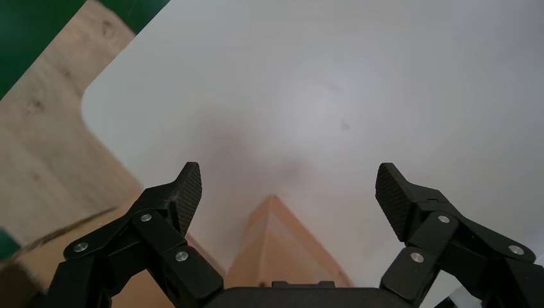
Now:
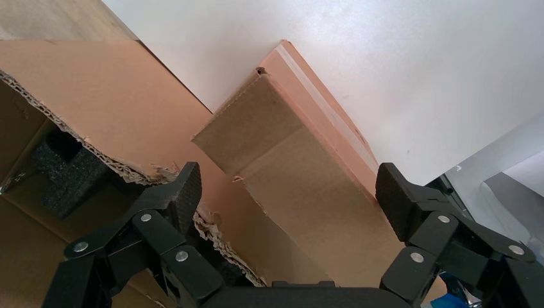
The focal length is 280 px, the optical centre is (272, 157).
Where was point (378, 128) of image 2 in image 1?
[350, 271]
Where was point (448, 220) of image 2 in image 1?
on the gripper
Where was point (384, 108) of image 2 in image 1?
[353, 254]
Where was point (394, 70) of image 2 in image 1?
[359, 222]
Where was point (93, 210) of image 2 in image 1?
out of view
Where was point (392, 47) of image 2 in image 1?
[354, 204]
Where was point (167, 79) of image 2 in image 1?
hidden
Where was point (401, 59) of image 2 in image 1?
[363, 214]
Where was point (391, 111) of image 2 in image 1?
[359, 256]
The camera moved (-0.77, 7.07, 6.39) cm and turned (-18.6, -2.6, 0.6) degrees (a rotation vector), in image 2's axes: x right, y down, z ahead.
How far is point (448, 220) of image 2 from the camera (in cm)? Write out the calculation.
Match in image 1: it moves with the camera, so can't triangulate
Depth by eye: about 10.4 cm
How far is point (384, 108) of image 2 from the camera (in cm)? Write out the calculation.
Match in image 1: (353, 254)
Lens distortion: small
With the camera's turn undone = (353, 254) rotated by (18.6, 2.6, -0.6) degrees = (363, 159)
Disparity in y = 159 - 108 = 51 px
Pixels from centre = 159 - 157 = 2 px
Depth = (focal length * move down - pixels from centre * move ahead) / disparity = (280 * 7.07 - 2 * 6.39) / 51 = (1979.6 - 12.78) / 51 = 1966.82 / 51 = 38.6 cm
